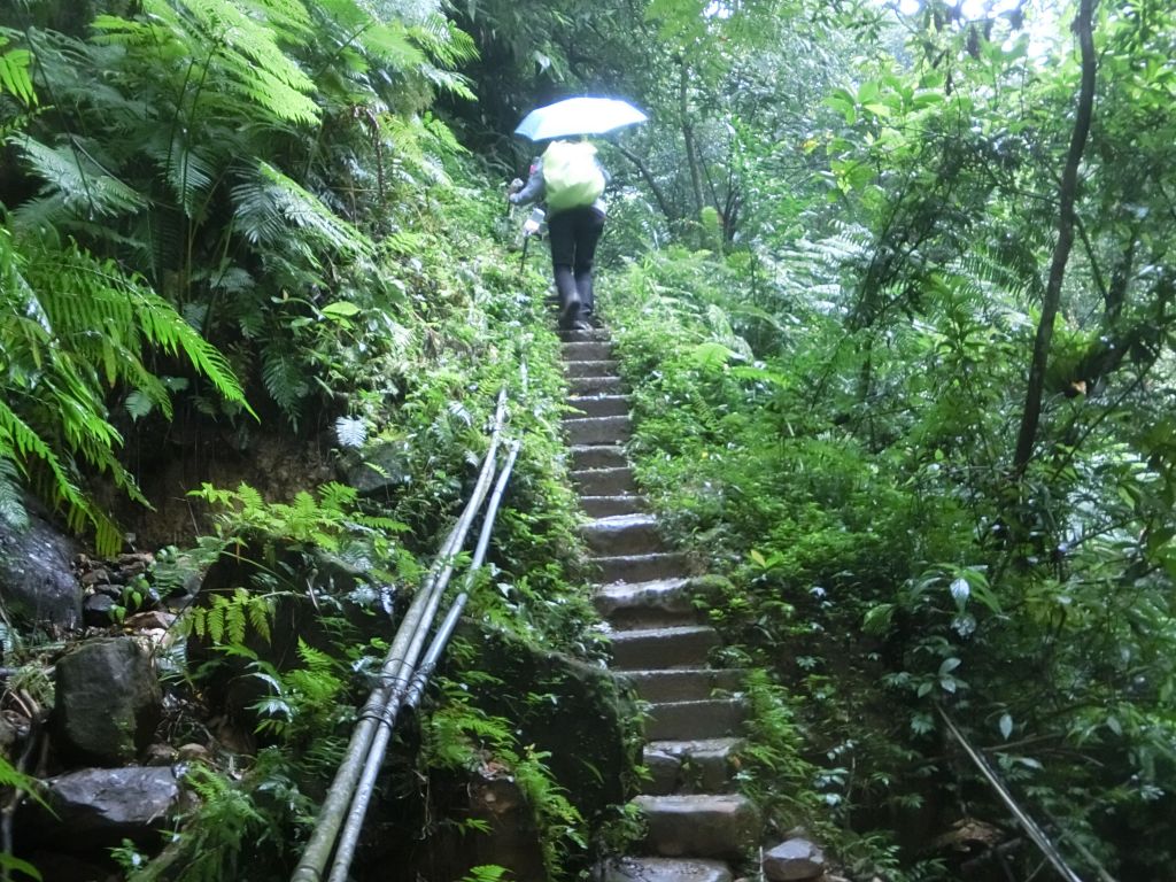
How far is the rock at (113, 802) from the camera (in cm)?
256.6
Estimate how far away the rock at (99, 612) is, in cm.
362.1
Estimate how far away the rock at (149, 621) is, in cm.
364.8
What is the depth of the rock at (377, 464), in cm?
462.1
